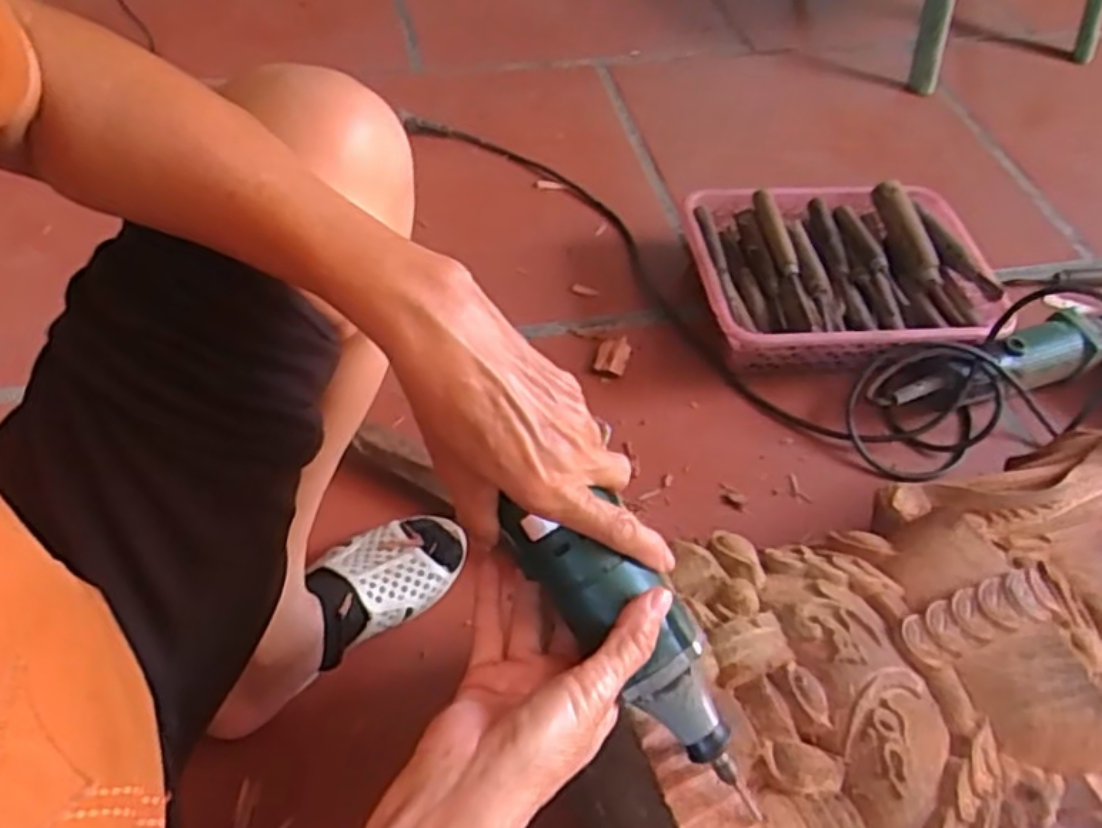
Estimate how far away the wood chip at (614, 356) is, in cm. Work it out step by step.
Endpoints: (611, 337), (611, 377)
Real span ≈ 4.2 cm
Span in pixels = 377 - 337 = 40 px
Focal length ≈ 830 px
Depth = focal length * real span / span in pixels = 830 * 4.2 / 40 = 87.2 cm
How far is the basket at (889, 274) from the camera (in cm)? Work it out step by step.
Endpoints: (699, 280), (990, 268)
Real span ≈ 32.0 cm
Span in pixels = sqrt((990 - 699)^2 + (280 - 268)^2) = 291 px
Depth = focal length * real span / span in pixels = 830 * 32.0 / 291 = 91.3 cm
